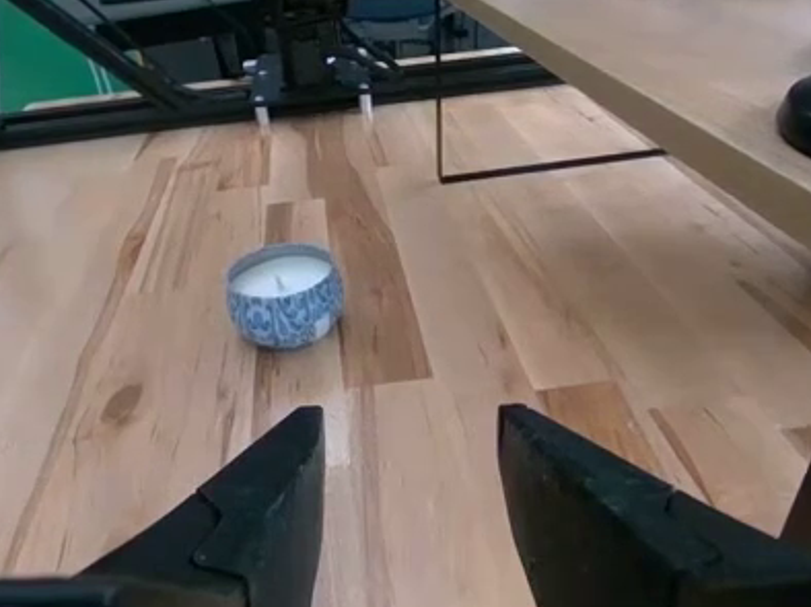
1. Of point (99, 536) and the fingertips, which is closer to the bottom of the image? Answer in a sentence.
Point (99, 536) is nearer the bottom of the image than the fingertips.
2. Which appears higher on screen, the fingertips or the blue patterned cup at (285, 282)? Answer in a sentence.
In the image, the blue patterned cup at (285, 282) appears higher than the fingertips.
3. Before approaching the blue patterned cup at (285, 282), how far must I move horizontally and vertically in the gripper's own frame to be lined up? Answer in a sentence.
The in-plane displacement from the gripper axis to the blue patterned cup at (285, 282) amounts to 51 mm left and 54 mm down.
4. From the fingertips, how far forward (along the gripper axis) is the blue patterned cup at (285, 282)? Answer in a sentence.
The forward offset of the blue patterned cup at (285, 282) from the gripper's fingertips along the gripper's axis is 247 mm.
